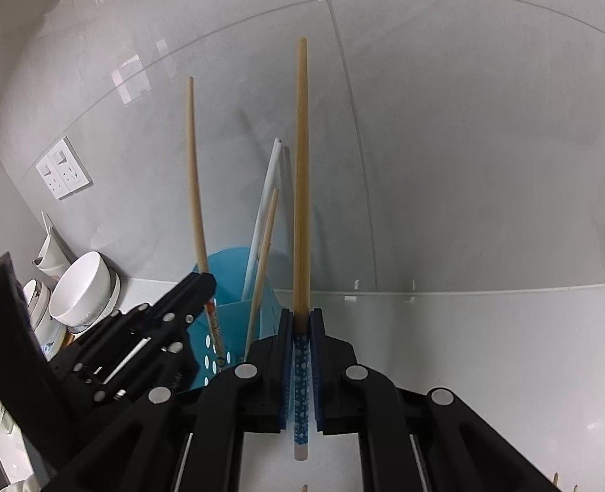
### The counter near (499, 362) and the blue-dotted chopstick near (301, 173): distance, in cm?
Just about 31.0 cm.

### How far is the point at (524, 339) from the point at (427, 270), in cm?
Close to 16.5 cm.

### Need the closer of the blue-dotted chopstick near (301, 173) and the counter near (499, 362) to the camera.
The blue-dotted chopstick sits closer.

### How far is the point at (427, 270) from me, looking through this camera, in cm?
I'd say 30.8 cm.

### Compare the depth of the point at (380, 399) and the point at (363, 33); which is closer to the camera?
The point at (380, 399) is nearer.

### What's the distance from my viewpoint to the point at (284, 158), in cm?
About 24.5 cm from the camera.

